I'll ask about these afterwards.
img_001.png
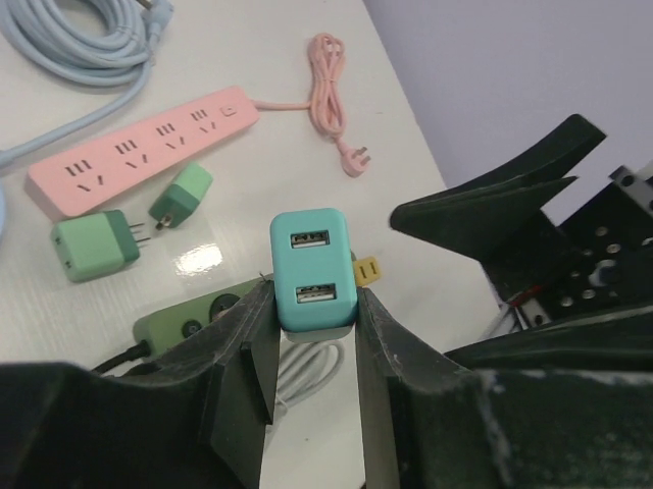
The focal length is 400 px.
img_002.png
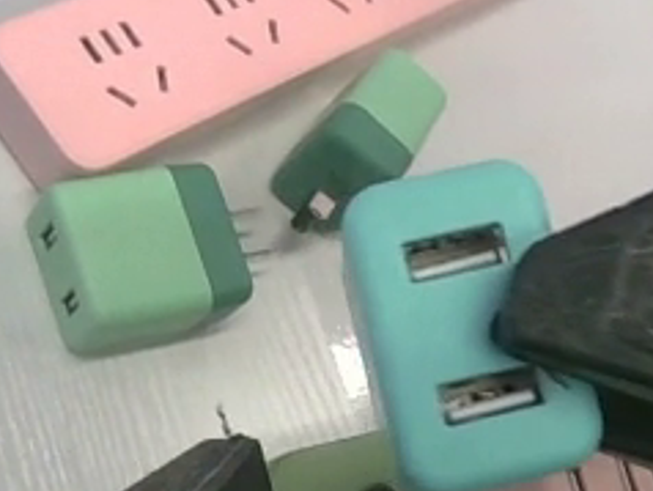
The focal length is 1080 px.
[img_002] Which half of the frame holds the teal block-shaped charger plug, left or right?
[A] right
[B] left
[B]
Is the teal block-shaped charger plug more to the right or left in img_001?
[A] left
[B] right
[A]
